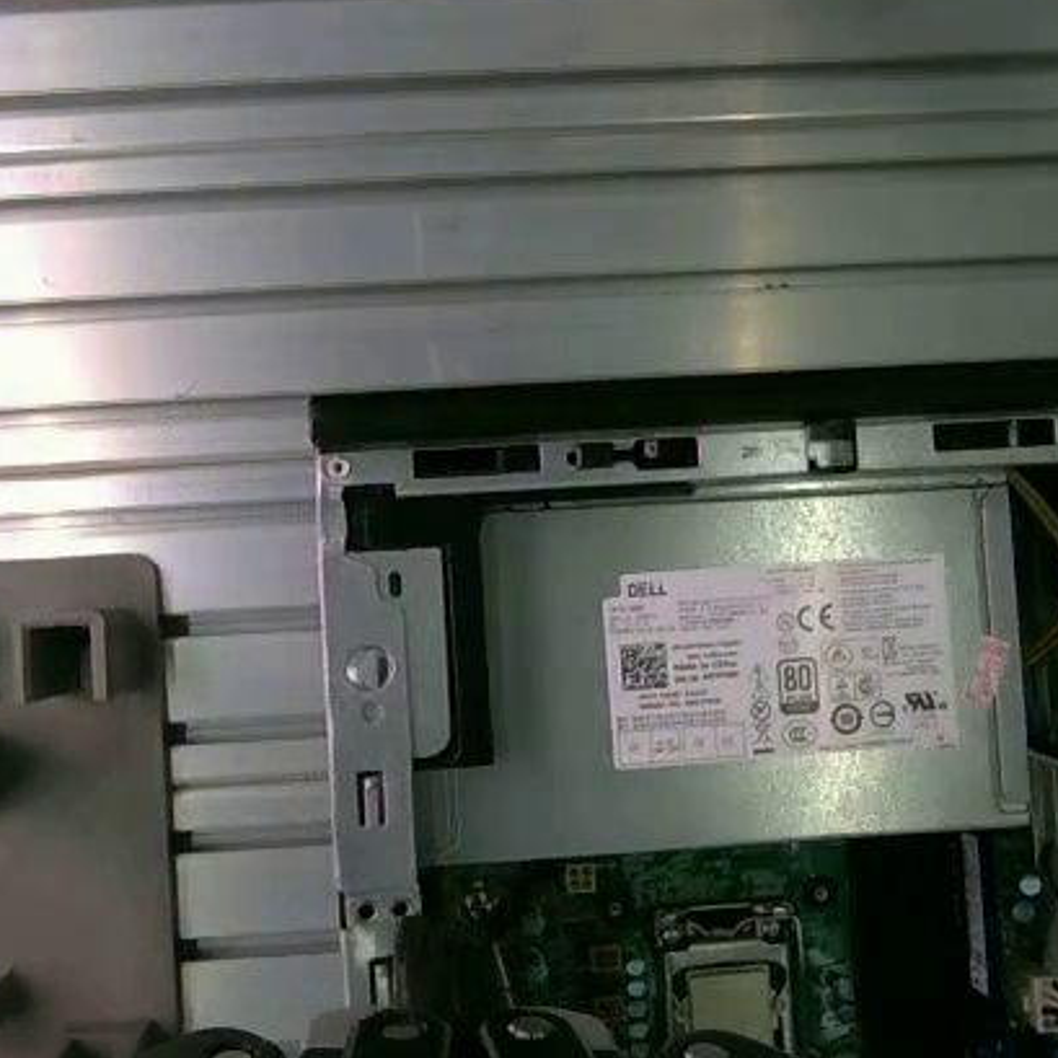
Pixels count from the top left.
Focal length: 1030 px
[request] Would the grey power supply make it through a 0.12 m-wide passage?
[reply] yes
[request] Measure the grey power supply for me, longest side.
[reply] 0.110 m
